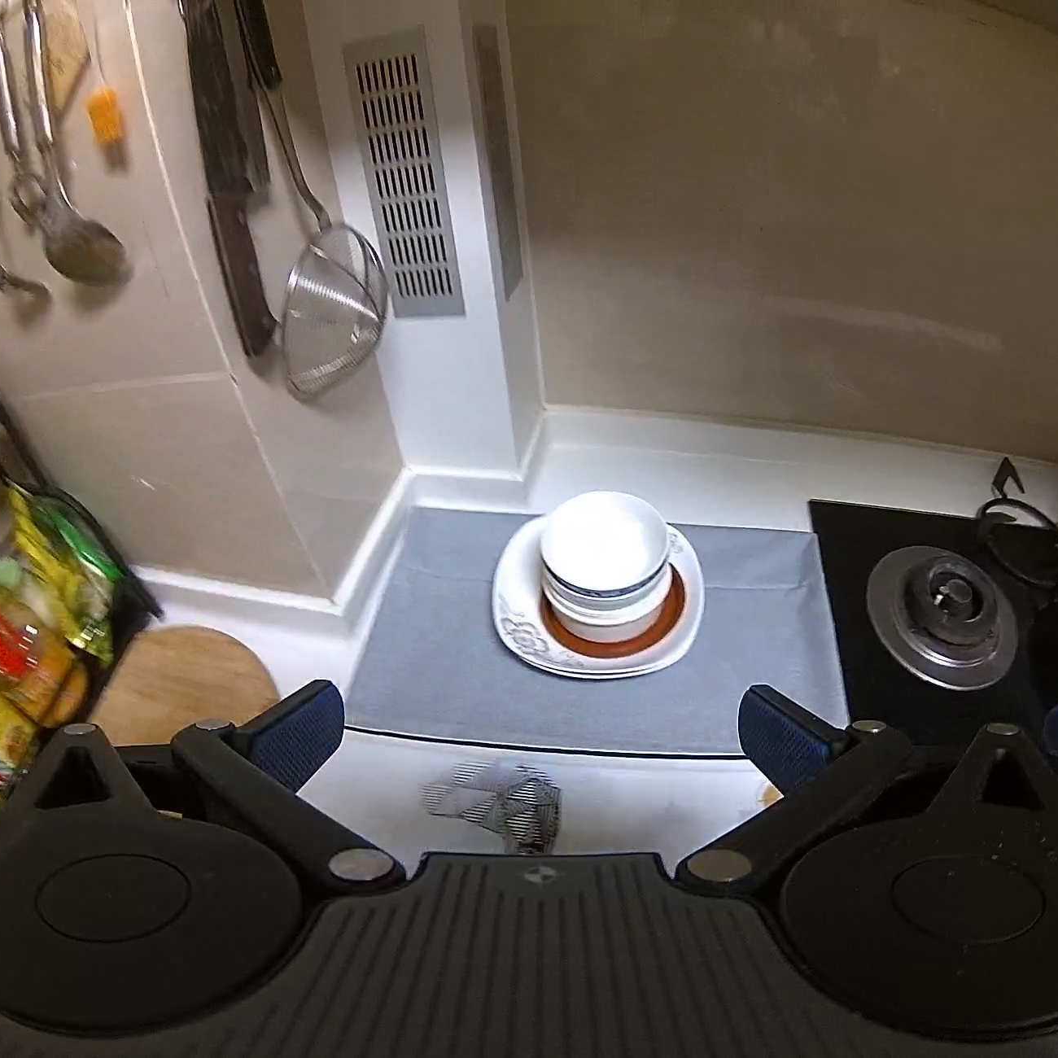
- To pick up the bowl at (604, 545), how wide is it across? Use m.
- 0.117 metres.
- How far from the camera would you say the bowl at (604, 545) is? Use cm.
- 55.2 centimetres.
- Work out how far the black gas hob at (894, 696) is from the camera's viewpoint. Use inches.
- 20.6 inches.
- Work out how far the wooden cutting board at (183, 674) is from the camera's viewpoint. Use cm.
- 58.5 centimetres.
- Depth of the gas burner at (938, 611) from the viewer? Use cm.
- 54.2 centimetres.
